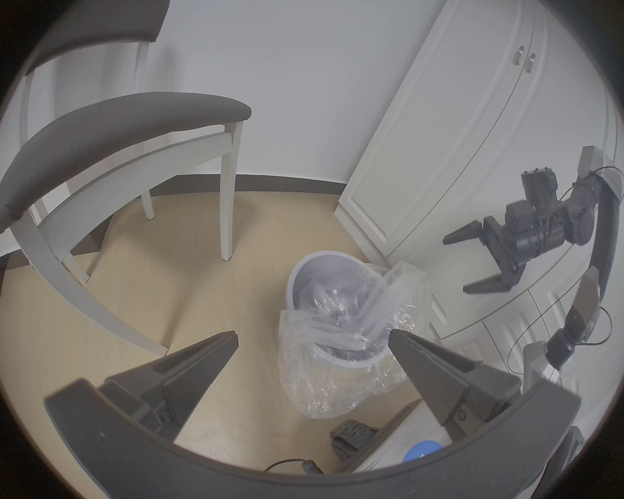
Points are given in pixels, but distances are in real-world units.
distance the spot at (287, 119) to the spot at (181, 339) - 34.0 inches
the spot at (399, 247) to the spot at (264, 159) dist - 28.1 inches
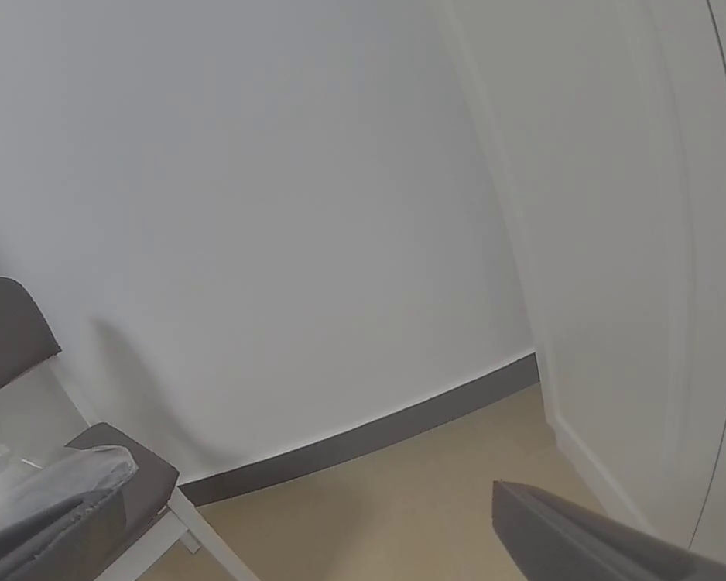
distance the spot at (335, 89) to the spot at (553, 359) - 23.6 inches
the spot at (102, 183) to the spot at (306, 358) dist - 22.3 inches
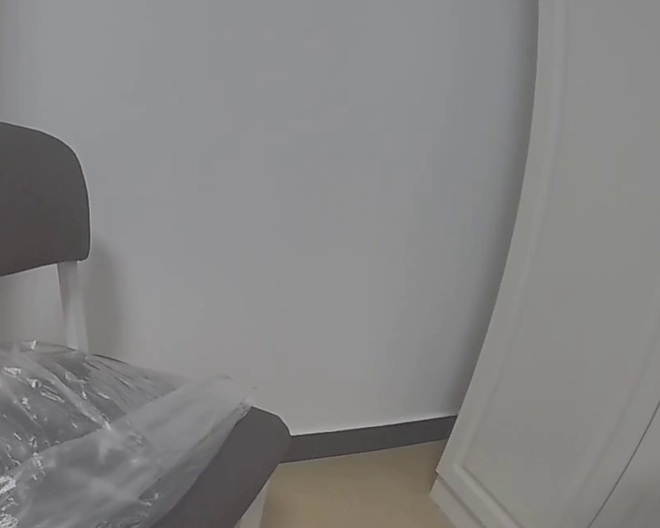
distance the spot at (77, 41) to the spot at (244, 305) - 24.3 inches
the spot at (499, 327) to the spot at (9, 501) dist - 36.7 inches
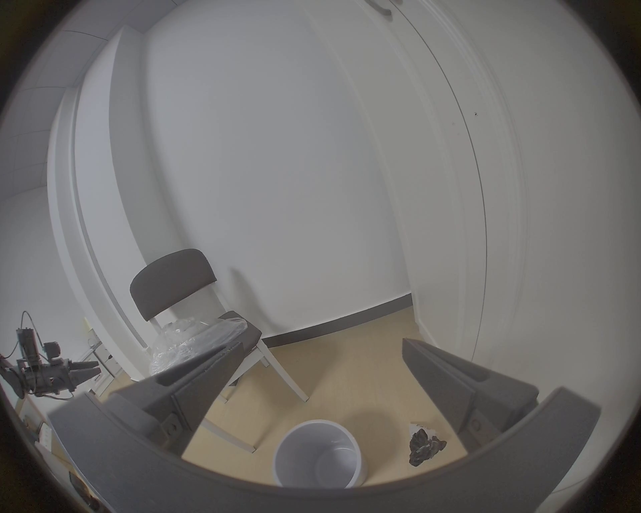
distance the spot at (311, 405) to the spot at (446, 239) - 31.3 inches
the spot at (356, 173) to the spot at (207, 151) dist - 29.2 inches
